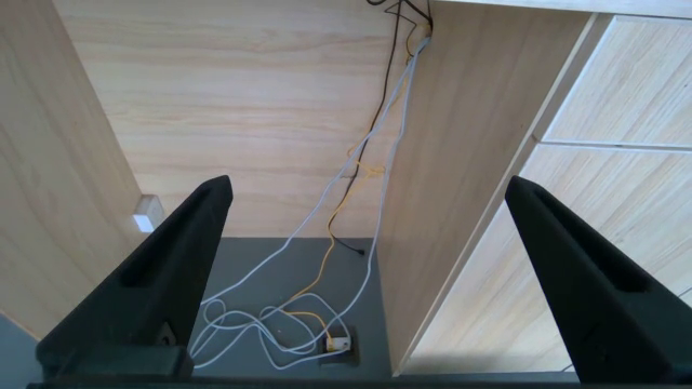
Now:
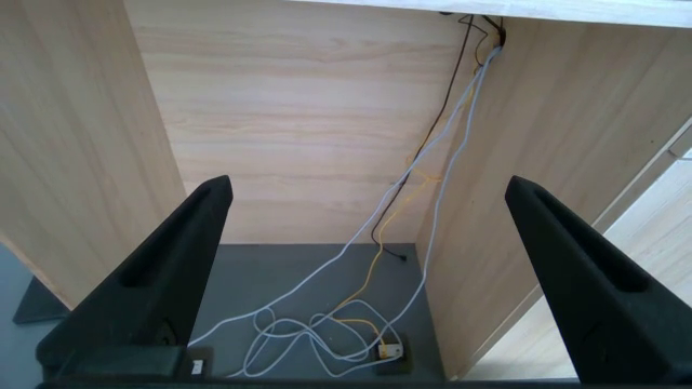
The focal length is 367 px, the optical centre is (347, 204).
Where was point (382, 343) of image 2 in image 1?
[328, 335]
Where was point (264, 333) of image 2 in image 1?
[212, 324]
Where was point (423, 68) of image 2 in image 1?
[358, 59]
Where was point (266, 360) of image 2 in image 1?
[212, 351]
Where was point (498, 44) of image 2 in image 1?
[428, 35]
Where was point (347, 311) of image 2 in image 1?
[298, 304]
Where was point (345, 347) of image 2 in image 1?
[292, 339]
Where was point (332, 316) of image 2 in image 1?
[283, 308]
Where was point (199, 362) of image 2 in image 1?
hidden
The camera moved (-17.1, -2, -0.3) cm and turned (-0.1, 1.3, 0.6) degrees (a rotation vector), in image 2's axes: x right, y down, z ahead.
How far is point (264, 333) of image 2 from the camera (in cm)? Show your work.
In image 1: (212, 324)
Lens distortion: small
Without the rotation = (212, 324) rotated by (0.1, -1.3, -0.6) degrees = (204, 326)
Shift in x = 204 - 264 = -60 px
Pixels from centre = 204 - 347 = -143 px
Depth = (focal length * move right - pixels from centre * move ahead) / shift = (367 * (-17.1) - (-143) * (-0.3)) / (-60) = (-6275.7 - 42.9) / (-60) = -6318.6 / (-60) = 105.3 cm
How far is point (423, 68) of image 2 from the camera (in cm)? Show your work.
In image 1: (358, 59)
Lens distortion: small
Without the rotation = (358, 59) rotated by (0.1, -1.3, -0.6) degrees = (348, 58)
Shift in x = 348 - 423 = -75 px
Pixels from centre = 348 - 347 = 1 px
Depth = (focal length * move right - pixels from centre * move ahead) / shift = (367 * (-17.1) - 1 * (-0.3)) / (-75) = (-6275.7 - (-0.3)) / (-75) = -6275.4 / (-75) = 83.7 cm
